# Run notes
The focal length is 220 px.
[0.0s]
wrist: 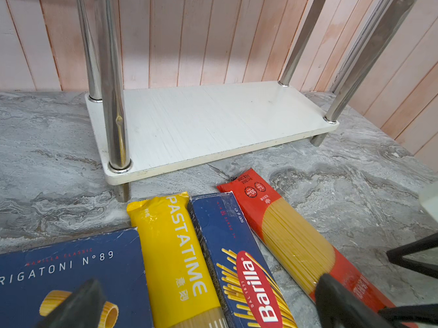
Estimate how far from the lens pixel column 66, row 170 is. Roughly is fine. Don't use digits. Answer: Three hundred thirty-three millimetres
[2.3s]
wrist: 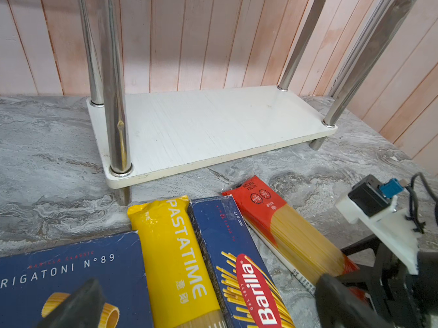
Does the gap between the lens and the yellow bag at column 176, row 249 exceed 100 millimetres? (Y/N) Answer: Y
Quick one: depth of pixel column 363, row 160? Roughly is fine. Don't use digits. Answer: Five hundred seventy-four millimetres
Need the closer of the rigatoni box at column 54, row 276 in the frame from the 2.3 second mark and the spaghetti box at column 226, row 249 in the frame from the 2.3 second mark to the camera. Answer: The rigatoni box
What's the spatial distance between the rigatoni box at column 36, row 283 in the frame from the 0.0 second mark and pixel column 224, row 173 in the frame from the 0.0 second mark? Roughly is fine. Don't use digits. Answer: Two hundred ninety-five millimetres
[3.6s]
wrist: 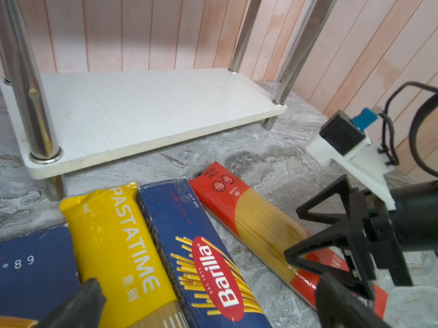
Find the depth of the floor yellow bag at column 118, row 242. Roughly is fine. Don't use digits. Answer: Two hundred twenty-one millimetres
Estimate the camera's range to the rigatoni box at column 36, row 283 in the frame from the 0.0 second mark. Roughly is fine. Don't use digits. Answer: One hundred seventy-five millimetres
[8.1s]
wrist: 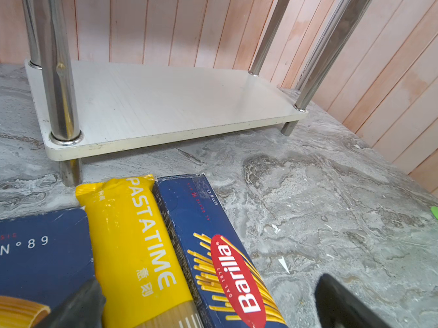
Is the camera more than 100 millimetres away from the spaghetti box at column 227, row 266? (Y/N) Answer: Y
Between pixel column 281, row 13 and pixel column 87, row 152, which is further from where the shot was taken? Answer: Pixel column 281, row 13
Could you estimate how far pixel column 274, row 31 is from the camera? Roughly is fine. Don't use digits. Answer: Five hundred seventeen millimetres
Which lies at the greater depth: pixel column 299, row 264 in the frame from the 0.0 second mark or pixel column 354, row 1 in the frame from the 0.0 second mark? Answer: Pixel column 354, row 1 in the frame from the 0.0 second mark
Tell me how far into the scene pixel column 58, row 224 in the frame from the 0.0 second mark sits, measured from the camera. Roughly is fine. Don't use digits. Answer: Two hundred seventy-five millimetres
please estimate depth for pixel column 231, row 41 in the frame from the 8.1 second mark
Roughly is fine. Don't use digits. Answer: Six hundred thirty-five millimetres
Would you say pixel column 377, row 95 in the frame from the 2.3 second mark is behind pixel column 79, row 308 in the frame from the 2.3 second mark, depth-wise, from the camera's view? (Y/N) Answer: Y
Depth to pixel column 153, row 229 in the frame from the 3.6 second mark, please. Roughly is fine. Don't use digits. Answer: Two hundred forty-seven millimetres
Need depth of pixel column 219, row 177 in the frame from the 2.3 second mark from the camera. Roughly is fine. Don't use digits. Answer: Four hundred nine millimetres
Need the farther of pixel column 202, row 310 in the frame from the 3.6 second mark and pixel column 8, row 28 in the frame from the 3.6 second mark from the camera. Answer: Pixel column 202, row 310 in the frame from the 3.6 second mark
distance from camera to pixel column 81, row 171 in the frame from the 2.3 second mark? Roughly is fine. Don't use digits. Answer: Three hundred forty-seven millimetres
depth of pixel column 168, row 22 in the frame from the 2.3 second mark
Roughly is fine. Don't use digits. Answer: Five hundred four millimetres
